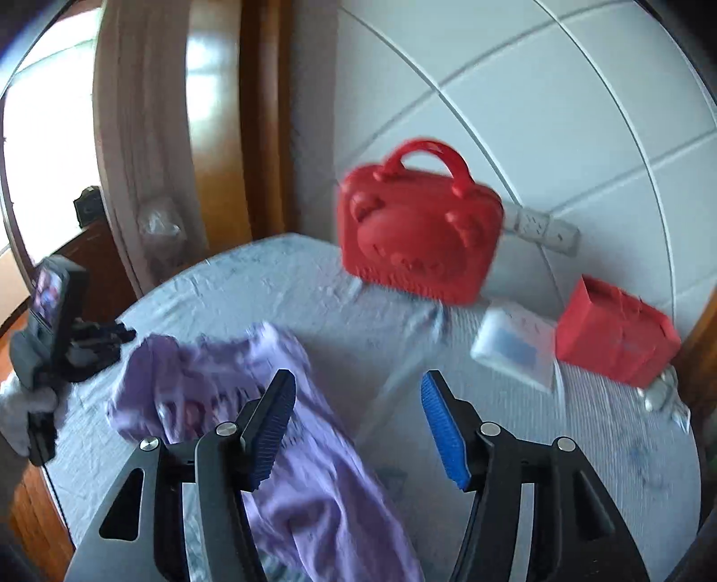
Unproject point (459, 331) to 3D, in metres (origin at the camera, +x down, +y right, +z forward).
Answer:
(0.046, 0.182, 0.467)

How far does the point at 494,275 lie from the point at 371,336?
1.503 ft

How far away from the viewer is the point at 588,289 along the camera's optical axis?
381 millimetres

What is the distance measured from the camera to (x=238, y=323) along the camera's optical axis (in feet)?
1.517

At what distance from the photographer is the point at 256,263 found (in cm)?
62.2

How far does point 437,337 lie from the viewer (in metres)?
0.454

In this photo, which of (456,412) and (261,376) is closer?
(456,412)

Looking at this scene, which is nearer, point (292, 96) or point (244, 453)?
point (244, 453)

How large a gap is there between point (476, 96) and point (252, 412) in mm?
724

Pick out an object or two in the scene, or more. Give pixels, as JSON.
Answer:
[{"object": "shirt", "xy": [215, 385]}, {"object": "red bag", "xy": [614, 331]}]

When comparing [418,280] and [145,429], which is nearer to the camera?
[145,429]

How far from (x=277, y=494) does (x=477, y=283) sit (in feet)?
1.396

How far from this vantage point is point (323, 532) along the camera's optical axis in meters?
0.197

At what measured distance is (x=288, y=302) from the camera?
20.21 inches

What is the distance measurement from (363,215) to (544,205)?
47.2cm

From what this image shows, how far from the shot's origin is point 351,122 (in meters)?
0.647

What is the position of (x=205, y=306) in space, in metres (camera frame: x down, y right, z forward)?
(0.002, -0.300, 0.492)

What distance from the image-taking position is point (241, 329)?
45.0cm
